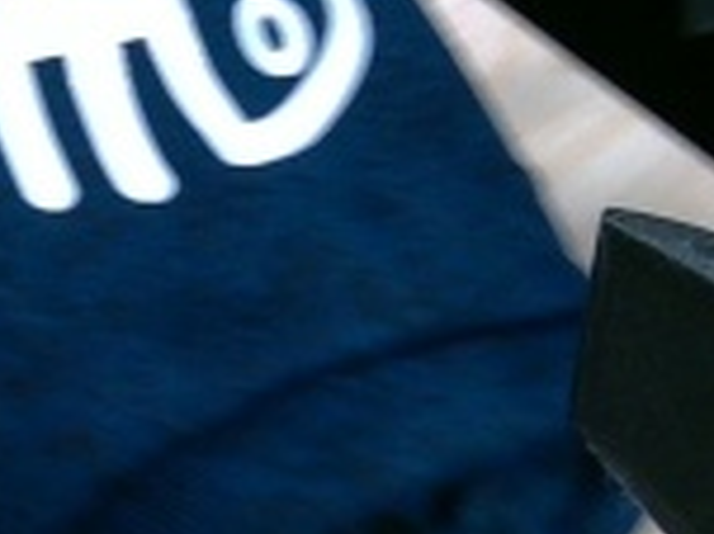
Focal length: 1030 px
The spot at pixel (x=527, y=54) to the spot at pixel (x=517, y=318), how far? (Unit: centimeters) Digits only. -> 19.1
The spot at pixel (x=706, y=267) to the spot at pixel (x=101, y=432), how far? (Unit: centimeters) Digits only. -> 8.9
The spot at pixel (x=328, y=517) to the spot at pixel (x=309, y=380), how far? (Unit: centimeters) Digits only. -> 2.8
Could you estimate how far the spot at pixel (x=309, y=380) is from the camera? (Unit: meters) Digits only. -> 0.181
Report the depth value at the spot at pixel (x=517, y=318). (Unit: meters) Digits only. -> 0.223
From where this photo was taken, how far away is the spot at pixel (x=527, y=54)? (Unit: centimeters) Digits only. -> 39.0
